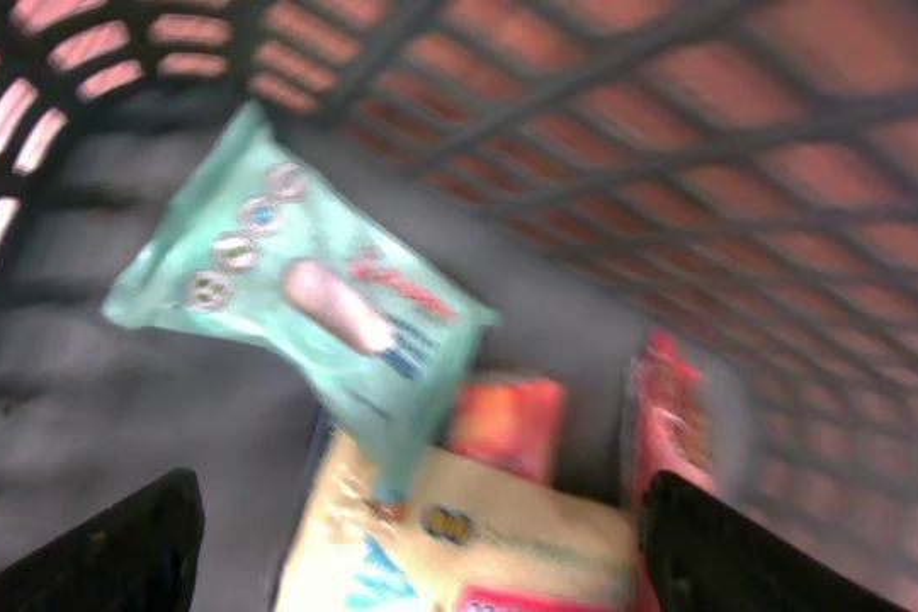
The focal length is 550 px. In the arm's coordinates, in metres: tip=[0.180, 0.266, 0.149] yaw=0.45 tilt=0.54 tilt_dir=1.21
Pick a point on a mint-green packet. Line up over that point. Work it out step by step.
Mint-green packet: at (296, 306)
Where the gripper would land: (280, 362)
Error right in the image ≈ 0.001 m
Error up in the image ≈ 0.024 m
Image right, in the arm's axes = (cos(yaw), sin(yaw)) = (cos(0.45), sin(0.45)) = (0.900, 0.435)
Image up, in the arm's axes = (-sin(yaw), cos(yaw)) = (-0.435, 0.900)
Move = error right * image right + error up * image up = 0.001 * (0.900, 0.435) + 0.024 * (-0.435, 0.900) = (-0.010, 0.022) m
Goal = tip + move = (0.180, 0.266) + (-0.010, 0.022) = (0.170, 0.288) m
Length of the move = sqrt((-0.010)^2 + 0.022^2) = 0.024 m
Lined up already (within 0.02 m)? 0.024 >= 0.02, so no
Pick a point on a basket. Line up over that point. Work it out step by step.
Basket: at (634, 119)
Where the gripper would land: (280, 362)
Error right in the image ≈ 0.071 m
Error up in the image ≈ 0.076 m
Image right, in the arm's axes = (cos(yaw), sin(yaw)) = (cos(0.45), sin(0.45)) = (0.900, 0.435)
Image up, in the arm's axes = (-sin(yaw), cos(yaw)) = (-0.435, 0.900)
Move = error right * image right + error up * image up = 0.071 * (0.900, 0.435) + 0.076 * (-0.435, 0.900) = (0.031, 0.099) m
Goal = tip + move = (0.180, 0.266) + (0.031, 0.099) = (0.211, 0.365) m
Length of the move = sqrt(0.031^2 + 0.099^2) = 0.104 m
Lined up already (within 0.02 m)? 0.104 >= 0.02, so no
